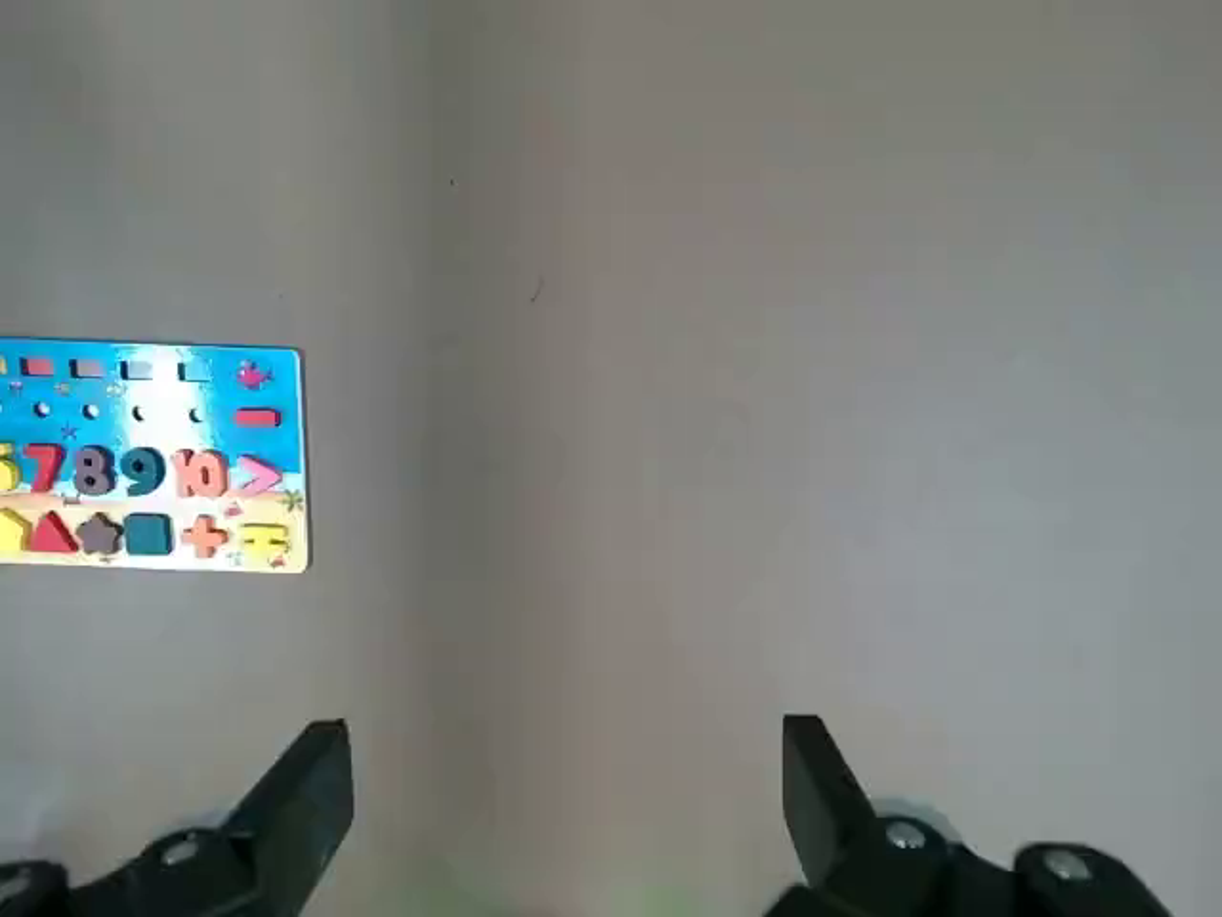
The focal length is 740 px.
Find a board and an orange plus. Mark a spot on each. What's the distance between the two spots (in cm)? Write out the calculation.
Board: pixel (155, 457), depth ≈ 57.5 cm
Orange plus: pixel (205, 535), depth ≈ 58.5 cm
Difference across the image ≈ 7.1 cm
Depth difference = 58.5 - 57.5 = 1.0 cm
Distance = √(difference across the image² + depth difference²) = √(7.1² + 1.0²) = 7.2 cm
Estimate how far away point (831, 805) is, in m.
0.106
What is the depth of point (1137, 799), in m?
0.613
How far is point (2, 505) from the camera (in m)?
0.583
